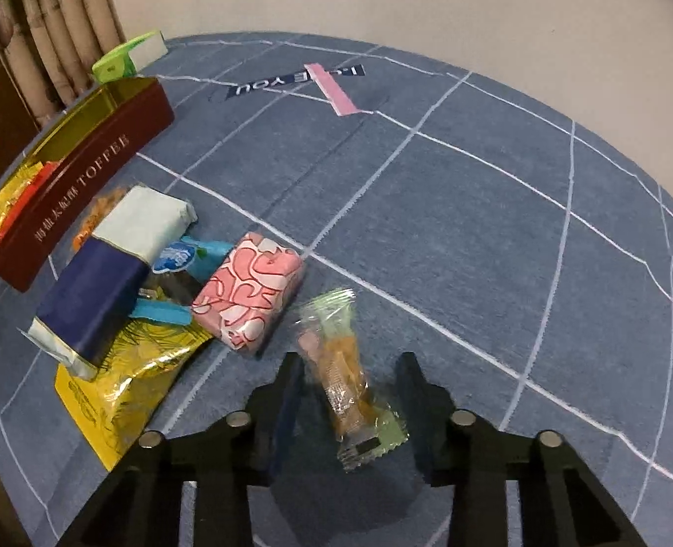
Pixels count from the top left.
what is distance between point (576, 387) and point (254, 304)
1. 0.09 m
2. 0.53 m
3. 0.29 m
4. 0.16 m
4.

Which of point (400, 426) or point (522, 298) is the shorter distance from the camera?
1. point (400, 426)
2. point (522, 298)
1.

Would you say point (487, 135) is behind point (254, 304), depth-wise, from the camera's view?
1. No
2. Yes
2.

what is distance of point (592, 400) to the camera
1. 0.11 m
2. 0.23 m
1.

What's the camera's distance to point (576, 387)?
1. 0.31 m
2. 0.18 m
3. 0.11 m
3.

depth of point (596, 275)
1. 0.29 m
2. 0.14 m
2.

